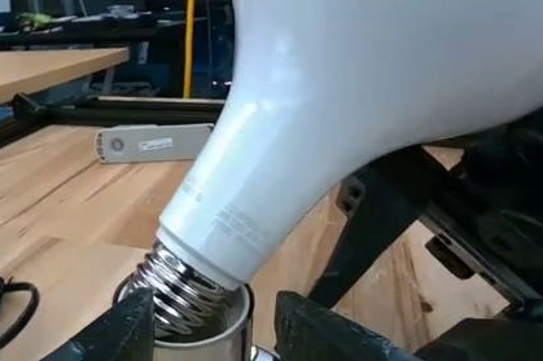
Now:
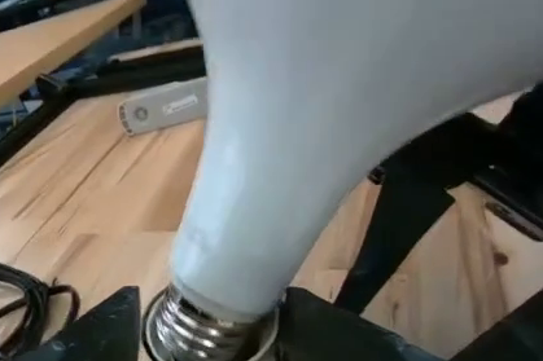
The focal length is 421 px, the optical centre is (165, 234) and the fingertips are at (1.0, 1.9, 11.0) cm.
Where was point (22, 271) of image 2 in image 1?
out of view
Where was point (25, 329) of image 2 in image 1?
out of view
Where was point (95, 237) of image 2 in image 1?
[59, 241]
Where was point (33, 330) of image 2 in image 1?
out of view
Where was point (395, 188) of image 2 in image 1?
[376, 197]
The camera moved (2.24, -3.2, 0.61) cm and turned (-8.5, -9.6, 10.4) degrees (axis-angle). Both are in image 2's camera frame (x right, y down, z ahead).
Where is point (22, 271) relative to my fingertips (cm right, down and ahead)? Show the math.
In image 1: out of view, so can't triangulate
Depth ≈ 27.5 cm
Right of the camera = (x - centre x) * depth / focal length = (22 - 165) * 27.5 / 421 = -9.3 cm
Down from the camera = (y - centre y) * depth / focal length = (271 - 234) * 27.5 / 421 = 2.4 cm
From the fingertips = (right, down, depth) - fingertips = (-9.3, 2.4, 27.5) - (1.0, 1.9, 11.0) = (-10.3, 0.5, 16.5) cm
Would the fingertips close on that exact spot? no
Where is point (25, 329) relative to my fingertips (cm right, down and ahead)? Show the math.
In image 1: out of view, so can't triangulate
Depth ≈ 23.2 cm
Right of the camera = (x - centre x) * depth / focal length = (25 - 165) * 23.2 / 421 = -7.7 cm
Down from the camera = (y - centre y) * depth / focal length = (329 - 234) * 23.2 / 421 = 5.2 cm
From the fingertips = (right, down, depth) - fingertips = (-7.7, 5.2, 23.2) - (1.0, 1.9, 11.0) = (-8.7, 3.3, 12.2) cm
Would the fingertips close on that exact spot? no
